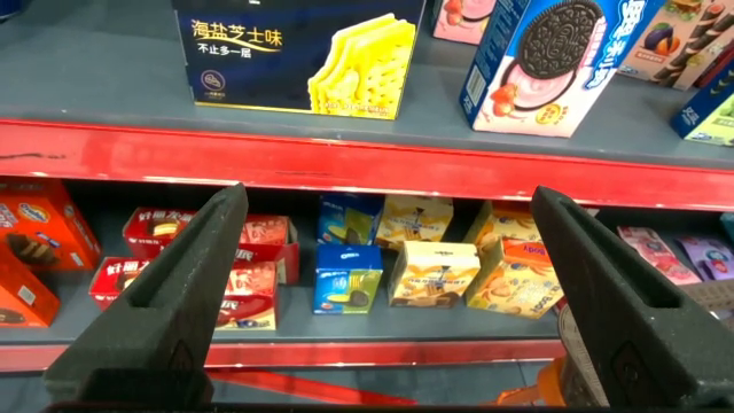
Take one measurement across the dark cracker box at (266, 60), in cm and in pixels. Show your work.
True size ≈ 14.7 cm
Edge pixels: (186, 60), (411, 60)
Size in the image = 411 − 186 = 225 px
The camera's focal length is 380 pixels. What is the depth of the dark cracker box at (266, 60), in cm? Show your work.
Distance = focal length × true size ÷ size in the image = 380 × 14.7 ÷ 225 = 24.8 cm
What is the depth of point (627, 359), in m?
0.078
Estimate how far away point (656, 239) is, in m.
0.806
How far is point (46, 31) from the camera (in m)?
0.300
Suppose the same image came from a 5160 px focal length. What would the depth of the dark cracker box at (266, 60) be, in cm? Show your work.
Distance = focal length × true size ÷ size in the image = 5160 × 14.7 ÷ 225 = 337.1 cm
